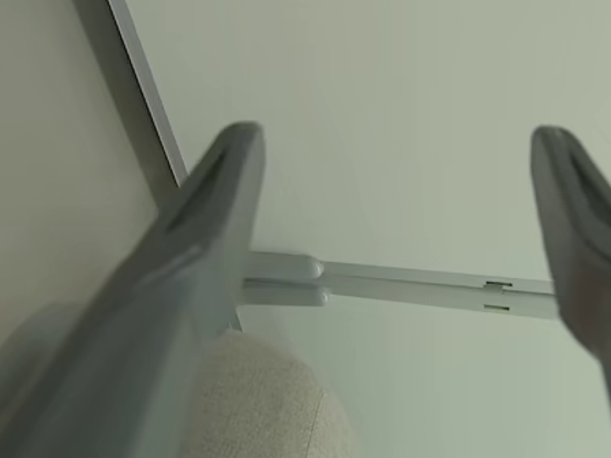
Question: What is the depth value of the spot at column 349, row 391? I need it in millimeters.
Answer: about 1206 mm

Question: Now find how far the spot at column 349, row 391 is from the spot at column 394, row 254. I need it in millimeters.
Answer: about 392 mm

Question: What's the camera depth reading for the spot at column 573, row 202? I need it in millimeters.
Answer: about 81 mm

